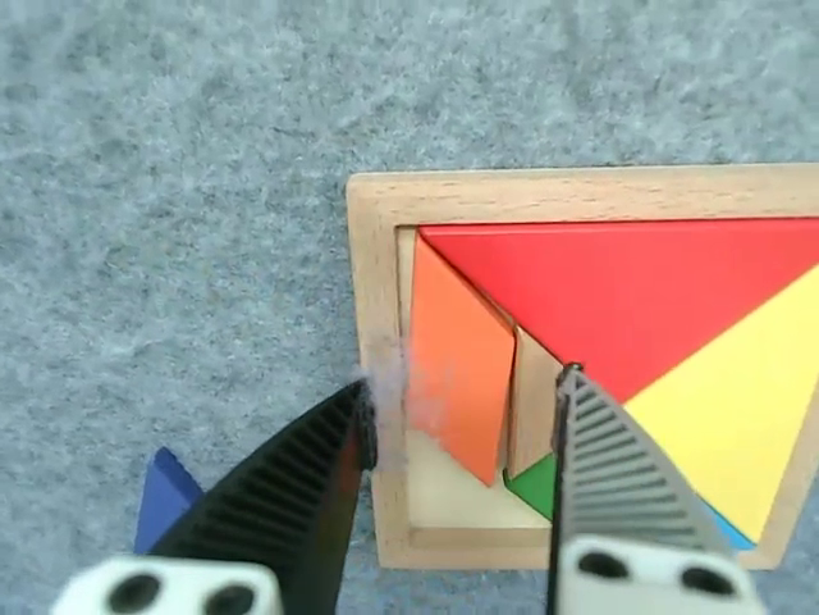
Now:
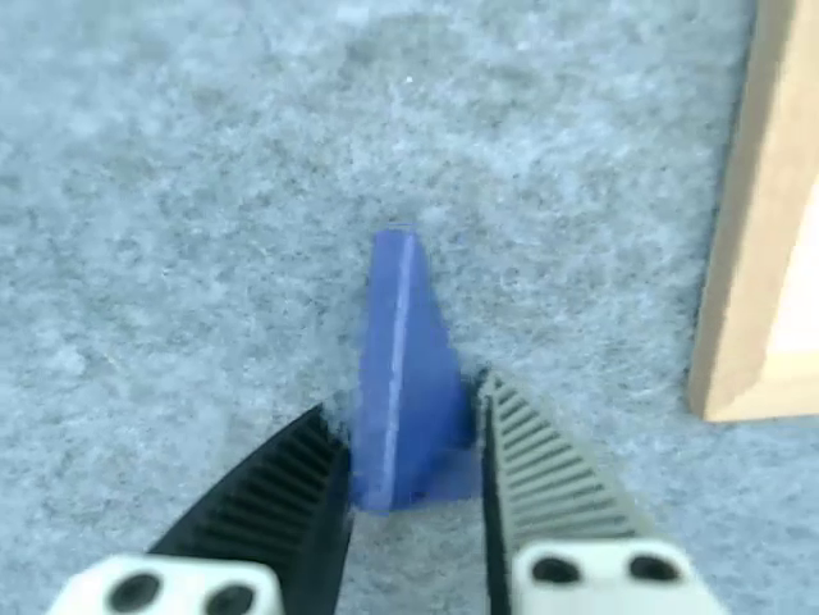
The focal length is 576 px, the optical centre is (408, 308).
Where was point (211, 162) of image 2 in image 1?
[60, 393]
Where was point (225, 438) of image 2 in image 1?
[73, 547]
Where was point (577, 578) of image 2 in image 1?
on the gripper
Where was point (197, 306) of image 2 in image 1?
[53, 468]
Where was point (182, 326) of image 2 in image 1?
[43, 478]
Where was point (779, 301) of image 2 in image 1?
[408, 503]
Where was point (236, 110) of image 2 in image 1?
[74, 370]
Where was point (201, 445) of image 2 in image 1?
[57, 549]
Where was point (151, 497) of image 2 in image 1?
[25, 578]
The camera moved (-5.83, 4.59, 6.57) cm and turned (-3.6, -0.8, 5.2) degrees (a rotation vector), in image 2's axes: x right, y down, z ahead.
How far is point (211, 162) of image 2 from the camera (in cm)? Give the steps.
Same point in image 1: (60, 393)
Lens distortion: small
With the camera's turn undone = (60, 393) rotated by (3.6, 0.8, -5.2) degrees = (81, 386)
Disparity in y = 386 - 162 = 224 px
Pixels from centre = 386 - 308 = 78 px
Depth = (focal length * move down - pixels from centre * move ahead) / disparity = (576 * 4.59 - 78 * 6.57) / 224 = (2643.84 - 512.46) / 224 = 2131.38 / 224 = 9.5 cm
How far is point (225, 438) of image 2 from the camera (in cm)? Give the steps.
Same point in image 1: (73, 547)
Lens distortion: small
With the camera's turn undone = (73, 547) rotated by (3.6, 0.8, -5.2) degrees = (112, 532)
Disparity in x = 112 - 225 = -113 px
Pixels from centre = 112 - 408 = -296 px
Depth = (focal length * move right - pixels from centre * move ahead) / disparity = (576 * (-5.83) - (-296) * 6.57) / (-113) = (-3358.08 - (-1944.72)) / (-113) = -1413.36 / (-113) = 12.5 cm
